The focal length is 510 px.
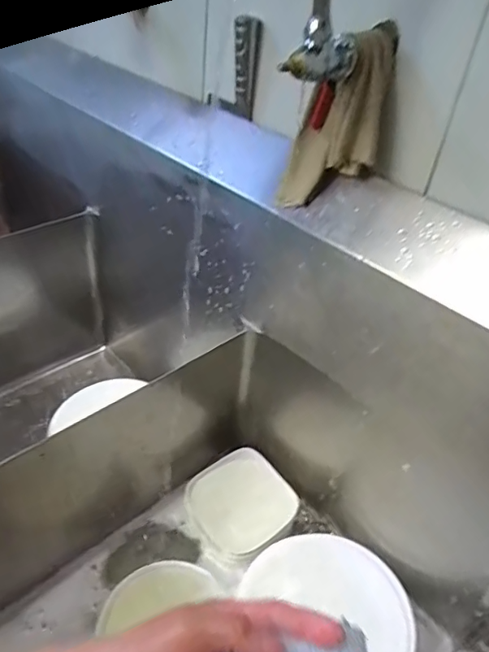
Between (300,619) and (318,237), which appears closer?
(300,619)

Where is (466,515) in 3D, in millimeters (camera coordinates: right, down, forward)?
(301, 256, 684)

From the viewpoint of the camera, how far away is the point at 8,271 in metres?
0.99

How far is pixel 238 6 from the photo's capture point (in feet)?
2.65

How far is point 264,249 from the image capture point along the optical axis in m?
0.69

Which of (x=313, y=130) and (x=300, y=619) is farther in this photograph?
(x=313, y=130)

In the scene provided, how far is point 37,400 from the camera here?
1.06 m

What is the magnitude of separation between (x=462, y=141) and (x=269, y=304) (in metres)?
0.31

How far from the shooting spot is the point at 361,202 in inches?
23.99

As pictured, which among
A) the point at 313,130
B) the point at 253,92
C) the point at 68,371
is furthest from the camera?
the point at 68,371

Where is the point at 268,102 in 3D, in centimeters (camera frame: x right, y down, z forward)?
(3.5, -32.1, 72.8)

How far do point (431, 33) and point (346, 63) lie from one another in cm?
8.8

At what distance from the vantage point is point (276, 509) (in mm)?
786

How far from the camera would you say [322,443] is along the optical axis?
845 mm

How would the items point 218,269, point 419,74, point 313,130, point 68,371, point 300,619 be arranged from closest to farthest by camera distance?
1. point 300,619
2. point 419,74
3. point 313,130
4. point 218,269
5. point 68,371

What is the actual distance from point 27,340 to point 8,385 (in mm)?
184

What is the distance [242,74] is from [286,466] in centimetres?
60.2

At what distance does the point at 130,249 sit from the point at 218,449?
42.6 centimetres

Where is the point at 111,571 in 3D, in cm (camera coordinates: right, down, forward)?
(-19.3, 35.6, 73.4)

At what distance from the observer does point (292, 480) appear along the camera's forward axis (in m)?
0.84

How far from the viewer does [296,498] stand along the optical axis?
2.617 ft

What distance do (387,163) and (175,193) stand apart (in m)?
0.33

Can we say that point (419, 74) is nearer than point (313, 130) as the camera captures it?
Yes
